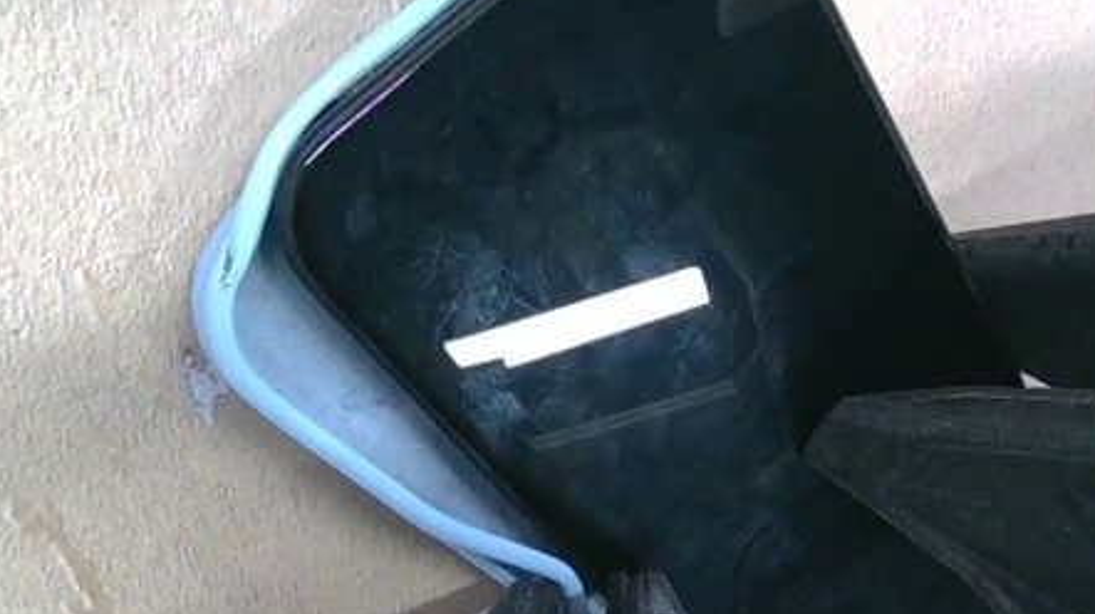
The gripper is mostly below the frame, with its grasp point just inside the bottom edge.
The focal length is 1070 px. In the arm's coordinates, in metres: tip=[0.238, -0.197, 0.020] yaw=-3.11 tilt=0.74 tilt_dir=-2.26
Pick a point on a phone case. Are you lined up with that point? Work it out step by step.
Phone case: at (305, 345)
Going straight down, the gripper lands at: (552, 563)
Gap right in the picture ~ -0.034 m
Gap up in the picture ~ 0.038 m
Picture right, in the arm's axes = (cos(yaw), sin(yaw)) = (cos(-3.11), sin(-3.11)) = (-1.000, -0.032)
Picture up, in the arm's axes = (-sin(yaw), cos(yaw)) = (0.032, -1.000)
Move = gap right * picture right + gap up * picture up = -0.034 * (-1.000, -0.032) + 0.038 * (0.032, -1.000) = (0.035, -0.037) m
New position = tip + move = (0.238, -0.197) + (0.035, -0.037) = (0.273, -0.234) m
Distance to move = sqrt(0.035**2 + (-0.037)**2) = 0.051 m
Lined up (within 0.02 m)? 0.051 >= 0.02, so no
